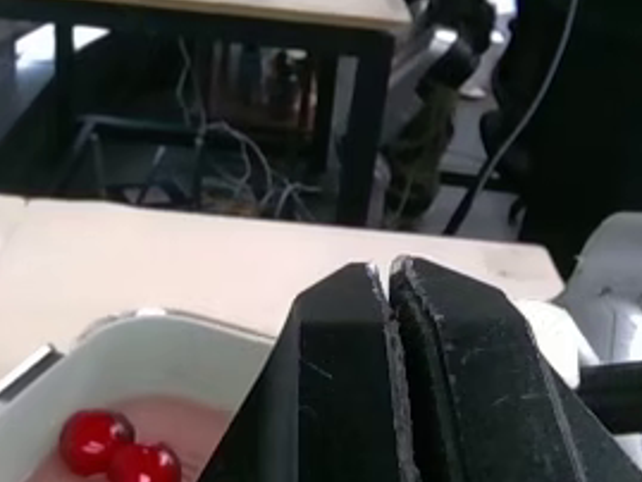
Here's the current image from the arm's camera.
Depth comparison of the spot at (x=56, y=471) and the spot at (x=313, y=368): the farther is the spot at (x=56, y=471).
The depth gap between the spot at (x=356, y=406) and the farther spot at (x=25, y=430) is 0.320 m.
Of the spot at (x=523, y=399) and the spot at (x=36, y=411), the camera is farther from the spot at (x=36, y=411).
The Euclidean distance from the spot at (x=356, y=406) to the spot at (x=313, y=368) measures 0.005 m.
